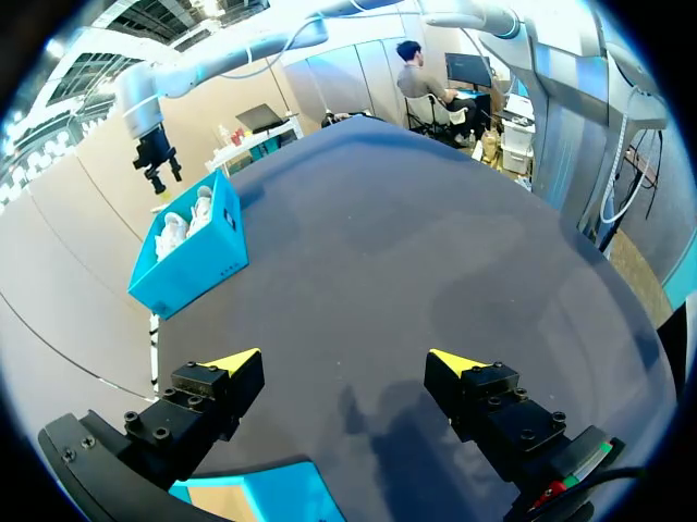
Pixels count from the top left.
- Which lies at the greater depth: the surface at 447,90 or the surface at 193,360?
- The surface at 447,90
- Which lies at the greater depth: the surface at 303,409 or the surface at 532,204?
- The surface at 532,204
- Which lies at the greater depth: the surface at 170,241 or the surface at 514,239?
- The surface at 170,241
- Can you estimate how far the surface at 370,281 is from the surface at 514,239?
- 28.0 centimeters
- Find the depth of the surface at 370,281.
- 37.4 centimeters
